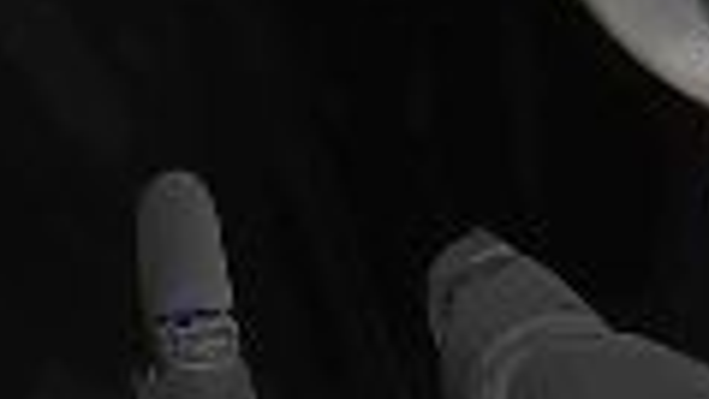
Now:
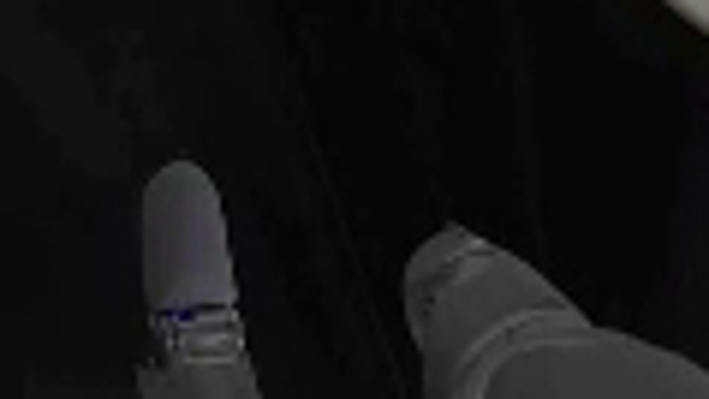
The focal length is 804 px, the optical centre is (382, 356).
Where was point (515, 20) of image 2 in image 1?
[515, 4]
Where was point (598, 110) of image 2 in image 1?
[597, 95]
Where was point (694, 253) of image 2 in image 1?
[690, 241]
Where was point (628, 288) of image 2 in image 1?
[624, 275]
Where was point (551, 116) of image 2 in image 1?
[549, 100]
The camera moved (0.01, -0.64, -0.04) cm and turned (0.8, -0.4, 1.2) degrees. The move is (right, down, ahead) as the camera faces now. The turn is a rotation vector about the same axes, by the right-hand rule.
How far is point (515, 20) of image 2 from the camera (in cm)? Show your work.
In image 1: (515, 4)
Lens distortion: too large to triangulate
Estimated depth ~ 96.5 cm
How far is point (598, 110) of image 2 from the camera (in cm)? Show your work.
In image 1: (597, 95)
Lens distortion: too large to triangulate
Estimated depth ~ 98.4 cm
